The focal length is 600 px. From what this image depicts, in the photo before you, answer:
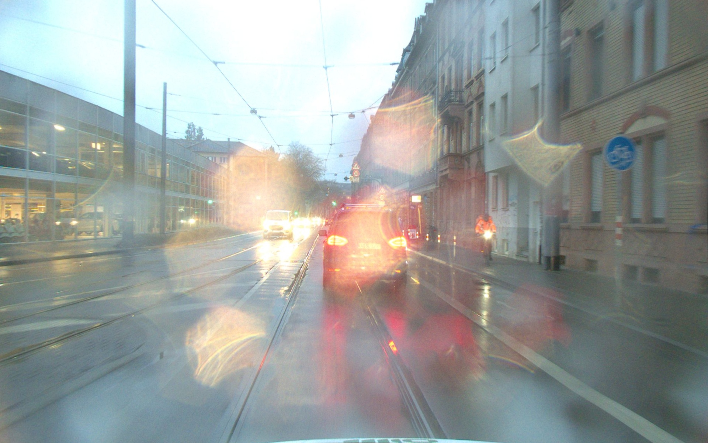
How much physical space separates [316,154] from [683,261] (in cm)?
4256

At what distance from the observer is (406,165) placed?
5718cm

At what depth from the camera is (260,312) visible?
376 inches

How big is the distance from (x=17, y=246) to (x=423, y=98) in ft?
100

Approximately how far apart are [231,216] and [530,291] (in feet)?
224

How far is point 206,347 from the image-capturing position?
274 inches

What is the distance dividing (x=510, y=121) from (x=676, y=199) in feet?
33.5

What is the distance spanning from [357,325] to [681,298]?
608 centimetres

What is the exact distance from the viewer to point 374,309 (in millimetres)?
11864

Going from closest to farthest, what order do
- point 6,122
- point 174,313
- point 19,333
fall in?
point 19,333
point 174,313
point 6,122

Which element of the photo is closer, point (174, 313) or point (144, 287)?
point (174, 313)

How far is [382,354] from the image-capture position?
38.5 feet

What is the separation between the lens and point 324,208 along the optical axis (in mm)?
11776

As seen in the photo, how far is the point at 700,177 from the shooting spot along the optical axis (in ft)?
39.2

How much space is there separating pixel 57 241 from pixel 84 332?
23.6 meters

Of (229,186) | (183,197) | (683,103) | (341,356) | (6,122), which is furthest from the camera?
(229,186)

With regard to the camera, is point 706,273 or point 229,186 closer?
point 706,273

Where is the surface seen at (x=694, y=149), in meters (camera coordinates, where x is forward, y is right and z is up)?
(12.19, 6.86, 1.34)

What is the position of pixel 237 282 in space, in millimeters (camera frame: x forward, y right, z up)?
(13869, -2852, -1425)

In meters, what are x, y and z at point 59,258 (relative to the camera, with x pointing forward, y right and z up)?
(21.57, -10.87, -1.39)

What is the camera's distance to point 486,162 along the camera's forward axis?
25.8 meters

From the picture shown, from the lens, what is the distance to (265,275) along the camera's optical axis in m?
15.9

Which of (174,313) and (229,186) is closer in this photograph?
(174,313)
